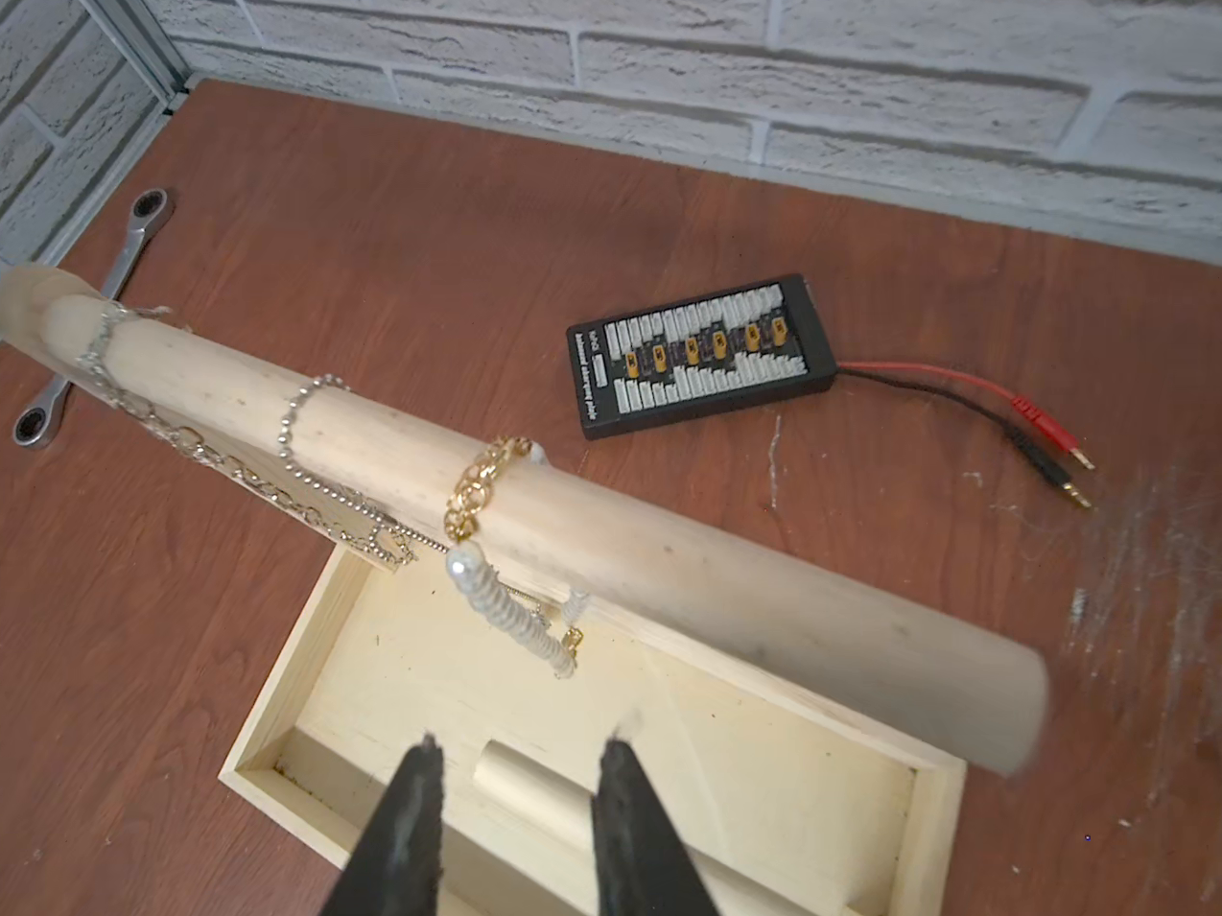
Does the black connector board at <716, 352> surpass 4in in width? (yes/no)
No.
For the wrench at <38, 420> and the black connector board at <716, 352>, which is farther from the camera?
The wrench.
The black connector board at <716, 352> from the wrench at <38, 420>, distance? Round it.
19in.
